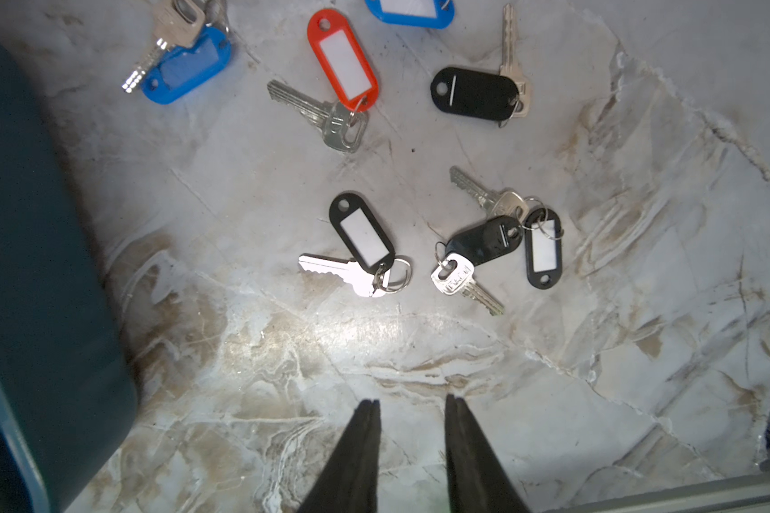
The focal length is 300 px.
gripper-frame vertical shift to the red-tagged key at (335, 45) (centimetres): 10.3 up
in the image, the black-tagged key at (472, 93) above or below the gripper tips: above
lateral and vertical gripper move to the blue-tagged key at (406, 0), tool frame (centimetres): 0.5 left / 12.0 up
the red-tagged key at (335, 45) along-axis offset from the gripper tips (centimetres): 11.6
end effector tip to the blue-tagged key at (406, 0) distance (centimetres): 16.7
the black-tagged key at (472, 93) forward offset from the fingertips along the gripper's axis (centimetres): 11.7
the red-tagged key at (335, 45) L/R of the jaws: left
